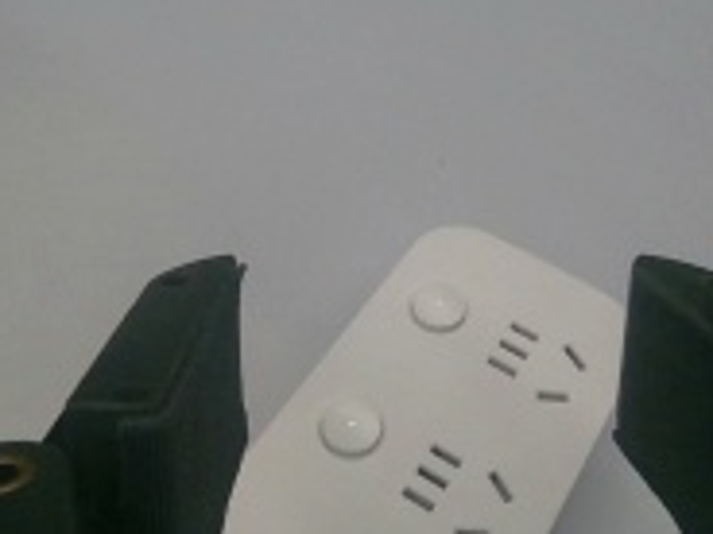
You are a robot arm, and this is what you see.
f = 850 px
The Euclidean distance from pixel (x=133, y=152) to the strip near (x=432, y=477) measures 6.5in.
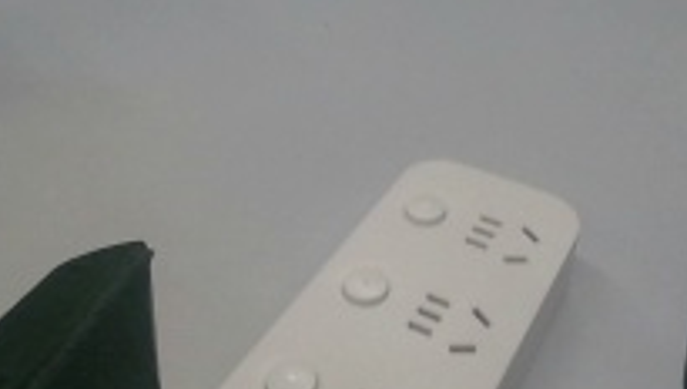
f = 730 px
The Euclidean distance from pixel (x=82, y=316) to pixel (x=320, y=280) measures 6.3in.
